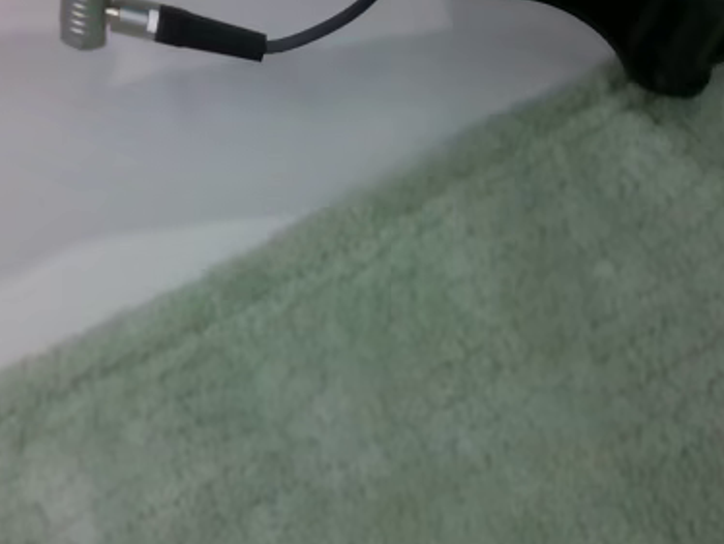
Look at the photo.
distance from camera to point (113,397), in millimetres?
261 mm

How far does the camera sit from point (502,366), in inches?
9.7 in

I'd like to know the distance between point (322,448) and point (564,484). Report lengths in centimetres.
5.1 cm

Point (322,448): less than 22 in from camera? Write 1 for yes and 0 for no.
1

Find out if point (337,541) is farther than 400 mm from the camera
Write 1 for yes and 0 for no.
0

